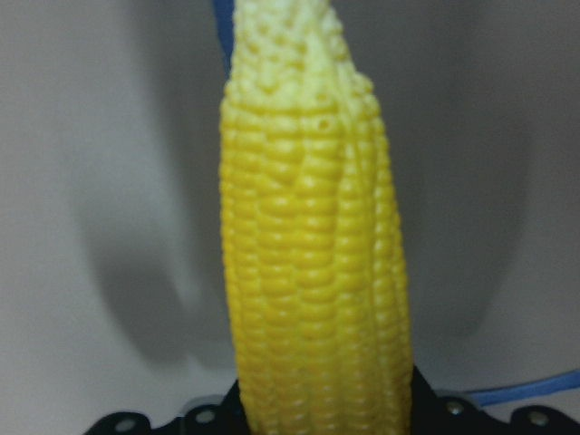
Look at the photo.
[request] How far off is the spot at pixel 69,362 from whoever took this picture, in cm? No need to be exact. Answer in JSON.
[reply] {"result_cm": 15}
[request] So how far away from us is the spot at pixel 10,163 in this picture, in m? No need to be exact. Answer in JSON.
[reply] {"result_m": 0.13}
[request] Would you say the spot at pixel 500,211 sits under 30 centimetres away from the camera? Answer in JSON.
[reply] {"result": true}
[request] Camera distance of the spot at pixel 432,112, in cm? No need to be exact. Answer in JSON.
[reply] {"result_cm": 13}
